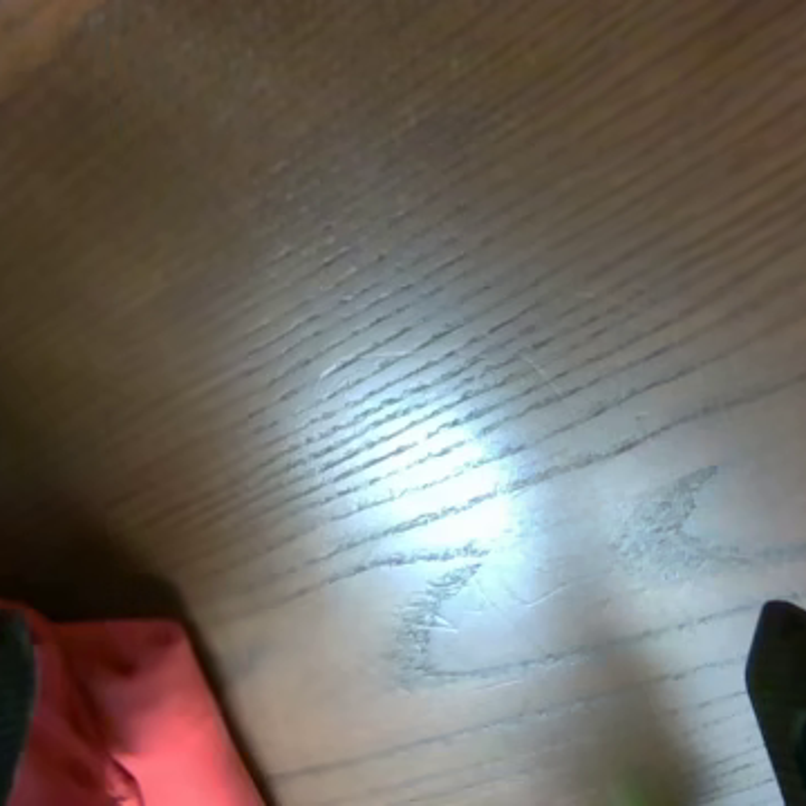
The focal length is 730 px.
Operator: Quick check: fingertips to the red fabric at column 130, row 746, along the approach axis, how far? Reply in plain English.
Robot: Along the gripper's pointing direction, the red fabric at column 130, row 746 lies ahead of the fingertips by 10.0 centimetres.
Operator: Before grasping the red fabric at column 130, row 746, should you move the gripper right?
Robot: no
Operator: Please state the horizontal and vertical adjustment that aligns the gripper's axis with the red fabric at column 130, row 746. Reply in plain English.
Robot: In the end effector's frame, pointing the fingers straight at the red fabric at column 130, row 746 calls for a shift of 8.6 centimetres to the left and 13.5 centimetres down.
